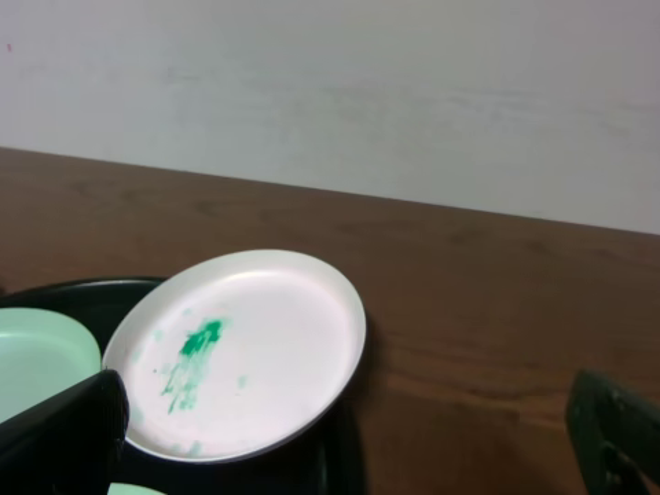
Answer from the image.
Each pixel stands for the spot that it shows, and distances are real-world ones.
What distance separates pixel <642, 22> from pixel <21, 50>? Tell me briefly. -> distance from pixel <642, 22> to pixel <21, 50> is roughly 81.9 cm
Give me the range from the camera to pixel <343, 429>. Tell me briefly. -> Looking through the camera, pixel <343, 429> is about 28.1 cm away.
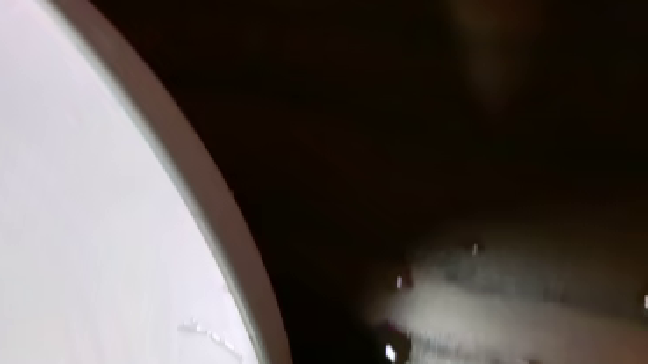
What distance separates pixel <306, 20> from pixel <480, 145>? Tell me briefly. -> distance from pixel <306, 20> to pixel <480, 145> is roughly 3.7 cm
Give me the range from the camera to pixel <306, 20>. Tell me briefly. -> Looking through the camera, pixel <306, 20> is about 10.3 cm away.
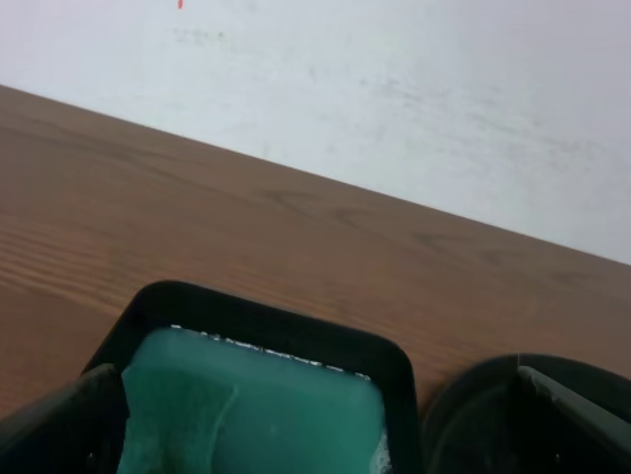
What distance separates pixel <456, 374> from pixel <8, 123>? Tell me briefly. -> distance from pixel <456, 374> to pixel <8, 123> is roughly 56.5 cm
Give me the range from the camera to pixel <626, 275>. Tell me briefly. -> Looking through the camera, pixel <626, 275> is about 62.0 cm away.
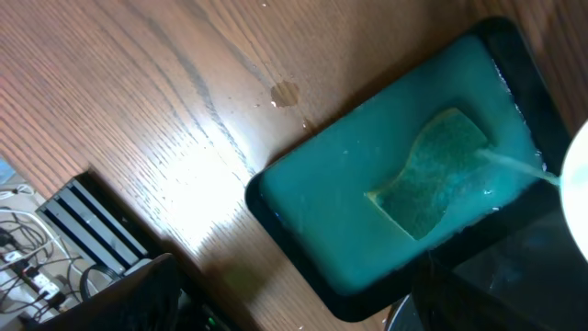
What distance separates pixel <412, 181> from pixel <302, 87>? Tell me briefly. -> distance from pixel <412, 181> to pixel <302, 87> is roughly 13.7 cm
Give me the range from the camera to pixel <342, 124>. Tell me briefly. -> Looking through the camera, pixel <342, 124> is about 29.0 cm away.
